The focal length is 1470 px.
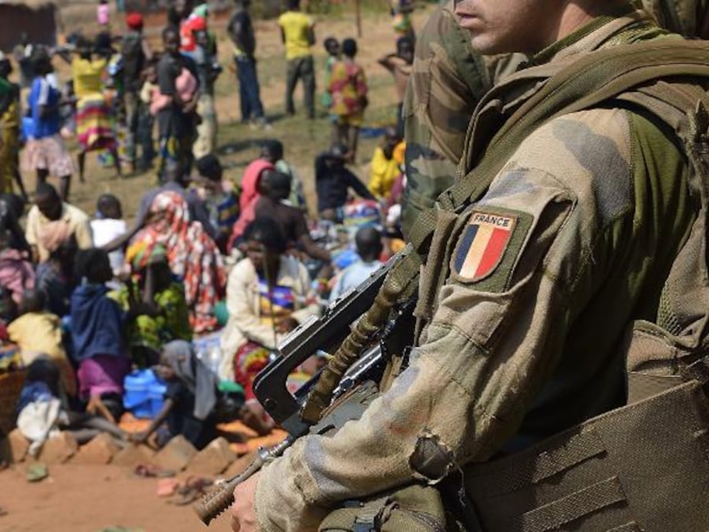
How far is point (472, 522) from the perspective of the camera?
223cm

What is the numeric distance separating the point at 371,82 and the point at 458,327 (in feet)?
60.3

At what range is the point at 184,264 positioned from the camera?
31.7 feet

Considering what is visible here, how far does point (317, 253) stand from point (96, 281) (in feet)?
6.65

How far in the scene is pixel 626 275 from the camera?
2111mm

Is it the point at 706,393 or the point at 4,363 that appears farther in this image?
the point at 4,363

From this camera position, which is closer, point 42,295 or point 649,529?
point 649,529

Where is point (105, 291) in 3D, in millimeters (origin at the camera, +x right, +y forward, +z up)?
(-1405, 8257, -143)

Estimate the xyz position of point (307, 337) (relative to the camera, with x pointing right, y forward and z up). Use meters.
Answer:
(-0.08, 2.58, -0.13)

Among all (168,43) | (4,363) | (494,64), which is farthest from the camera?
(168,43)

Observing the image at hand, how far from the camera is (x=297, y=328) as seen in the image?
2.65 meters

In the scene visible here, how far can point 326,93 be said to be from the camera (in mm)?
17481

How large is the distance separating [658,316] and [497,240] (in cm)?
28

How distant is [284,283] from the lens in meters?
8.23

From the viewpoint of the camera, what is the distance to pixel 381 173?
39.4ft

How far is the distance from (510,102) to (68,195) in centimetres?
1202

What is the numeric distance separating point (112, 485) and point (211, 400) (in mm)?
667

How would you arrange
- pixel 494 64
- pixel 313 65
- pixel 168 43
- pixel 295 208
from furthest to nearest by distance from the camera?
pixel 313 65 > pixel 168 43 > pixel 295 208 > pixel 494 64

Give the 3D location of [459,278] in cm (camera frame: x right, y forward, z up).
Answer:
(15, 207, -2)

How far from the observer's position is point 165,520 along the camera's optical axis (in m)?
6.58

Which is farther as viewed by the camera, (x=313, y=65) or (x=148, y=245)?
(x=313, y=65)

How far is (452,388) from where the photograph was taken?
6.80 ft

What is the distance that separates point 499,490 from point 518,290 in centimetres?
35
